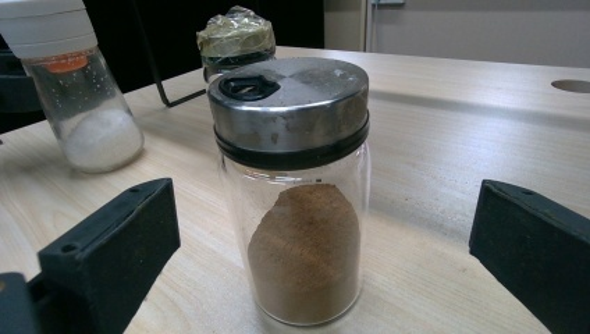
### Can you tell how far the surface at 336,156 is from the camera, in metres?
Roughly 0.09 m from the viewpoint.

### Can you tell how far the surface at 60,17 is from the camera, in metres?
Roughly 0.21 m from the viewpoint.

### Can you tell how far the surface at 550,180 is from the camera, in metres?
Roughly 0.21 m from the viewpoint.

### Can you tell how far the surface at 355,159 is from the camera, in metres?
Roughly 0.10 m from the viewpoint.

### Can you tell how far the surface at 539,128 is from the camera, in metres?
Roughly 0.28 m from the viewpoint.

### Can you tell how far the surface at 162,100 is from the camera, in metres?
Roughly 0.43 m from the viewpoint.

